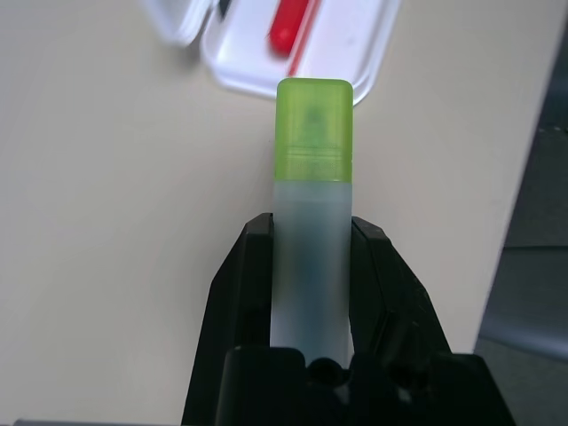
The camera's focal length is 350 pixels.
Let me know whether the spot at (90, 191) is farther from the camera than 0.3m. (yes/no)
No

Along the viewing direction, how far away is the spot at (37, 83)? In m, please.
0.211

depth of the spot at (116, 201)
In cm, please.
18.6

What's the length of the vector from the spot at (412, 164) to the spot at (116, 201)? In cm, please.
15.2

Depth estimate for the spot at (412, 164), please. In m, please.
0.165

